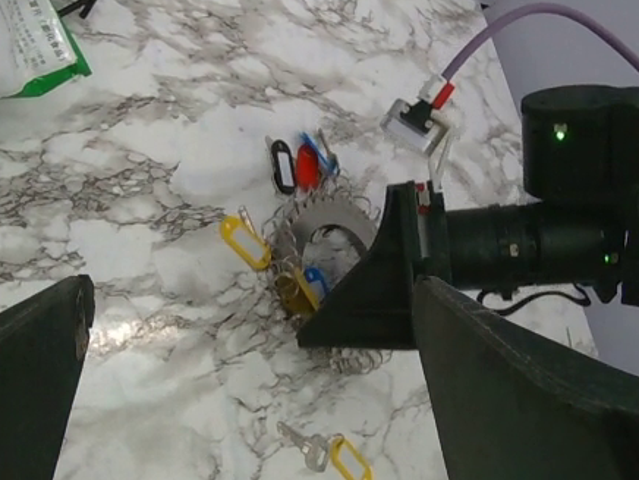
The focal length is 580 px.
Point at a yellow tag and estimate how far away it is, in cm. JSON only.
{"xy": [236, 235], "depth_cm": 44.0}
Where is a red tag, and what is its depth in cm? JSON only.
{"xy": [305, 166], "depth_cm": 50.2}
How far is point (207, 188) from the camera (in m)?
0.437
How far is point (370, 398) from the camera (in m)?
0.474
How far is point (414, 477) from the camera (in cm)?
47.8
